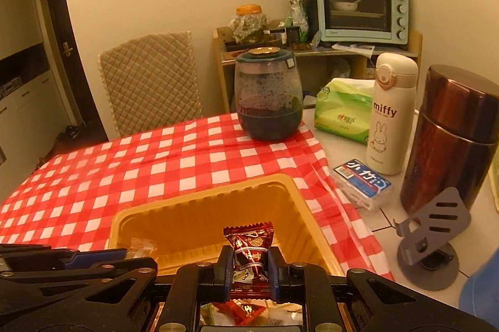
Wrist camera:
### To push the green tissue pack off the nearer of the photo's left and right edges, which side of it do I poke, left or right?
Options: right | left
left

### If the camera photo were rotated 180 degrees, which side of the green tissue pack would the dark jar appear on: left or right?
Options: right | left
right

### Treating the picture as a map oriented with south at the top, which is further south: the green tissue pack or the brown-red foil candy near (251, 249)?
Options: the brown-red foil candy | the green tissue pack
the green tissue pack

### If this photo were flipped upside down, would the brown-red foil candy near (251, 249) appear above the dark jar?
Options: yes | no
yes

